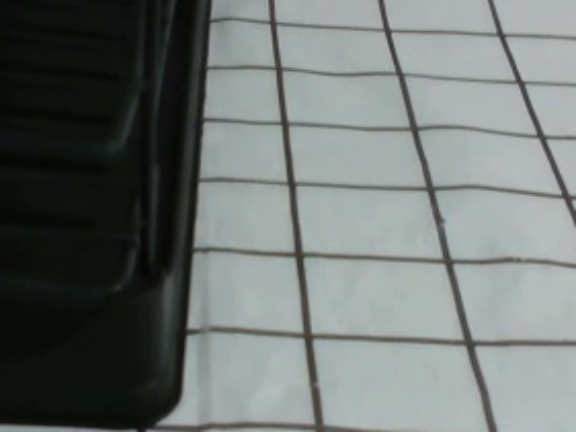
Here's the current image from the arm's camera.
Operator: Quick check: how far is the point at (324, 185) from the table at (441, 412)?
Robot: 11.8 cm
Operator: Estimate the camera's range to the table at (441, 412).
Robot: 37.4 cm
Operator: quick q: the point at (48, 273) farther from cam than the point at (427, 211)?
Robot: No
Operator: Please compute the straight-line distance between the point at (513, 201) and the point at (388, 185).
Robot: 4.7 cm
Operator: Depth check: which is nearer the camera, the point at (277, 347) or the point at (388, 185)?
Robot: The point at (277, 347)
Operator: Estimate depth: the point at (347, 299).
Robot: 41.1 cm
